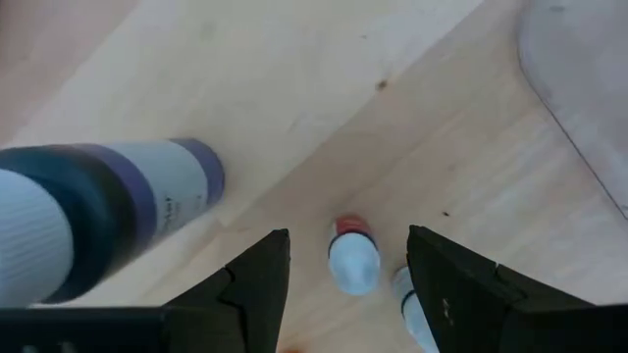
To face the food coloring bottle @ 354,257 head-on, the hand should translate 0.1 in right and 0.2 in down.
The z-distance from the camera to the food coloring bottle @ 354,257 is 4.2 in.
